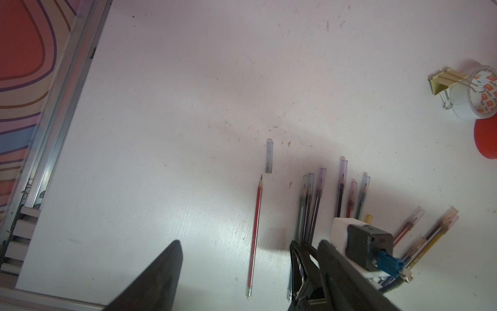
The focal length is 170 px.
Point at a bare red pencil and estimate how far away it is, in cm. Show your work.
Position in the image: (259, 189)
Endpoints: (248, 297), (261, 175)
Span in the image = √((261 − 248)² + (297 − 175)²) = 123 px
Real span ≈ 18.7 cm
Depth = focal length × real span ÷ span in the image = 170 × 18.7 ÷ 123 = 25.8 cm
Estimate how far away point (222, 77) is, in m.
0.268
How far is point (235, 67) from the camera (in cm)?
27.1
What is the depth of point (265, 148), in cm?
28.2
